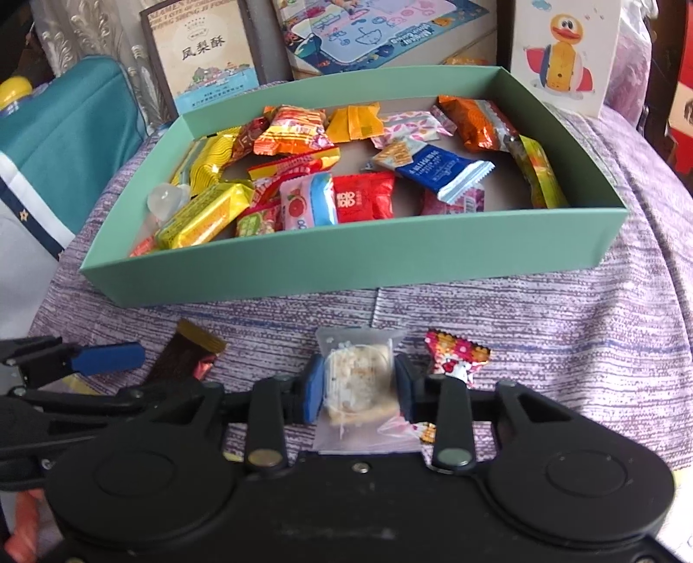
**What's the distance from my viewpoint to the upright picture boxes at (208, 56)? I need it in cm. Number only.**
36.7

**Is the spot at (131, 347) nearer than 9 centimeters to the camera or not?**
nope

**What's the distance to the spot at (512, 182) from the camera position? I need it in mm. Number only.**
232

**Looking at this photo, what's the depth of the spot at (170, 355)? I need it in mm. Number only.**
189

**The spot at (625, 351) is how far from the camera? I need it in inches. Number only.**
5.8

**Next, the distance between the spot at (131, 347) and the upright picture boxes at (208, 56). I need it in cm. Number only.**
45.1

